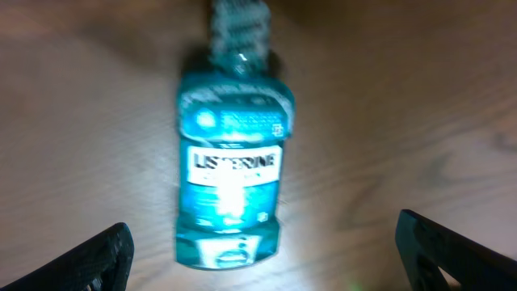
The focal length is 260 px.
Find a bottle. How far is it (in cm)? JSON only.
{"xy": [234, 103], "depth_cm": 14.6}
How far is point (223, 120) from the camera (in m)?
0.15
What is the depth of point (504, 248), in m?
0.32
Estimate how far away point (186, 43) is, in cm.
16.3
